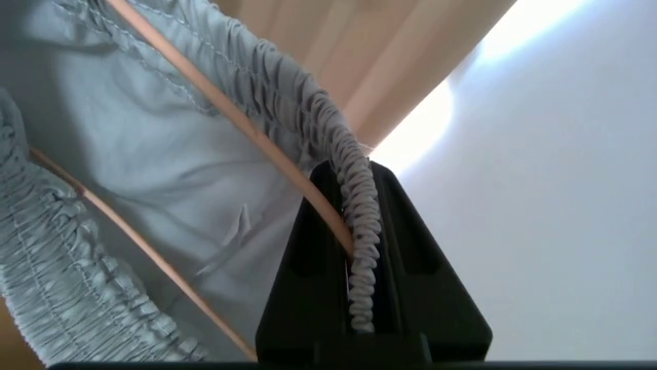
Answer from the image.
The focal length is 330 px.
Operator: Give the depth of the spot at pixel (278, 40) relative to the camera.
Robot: The spot at pixel (278, 40) sits about 836 millimeters away.
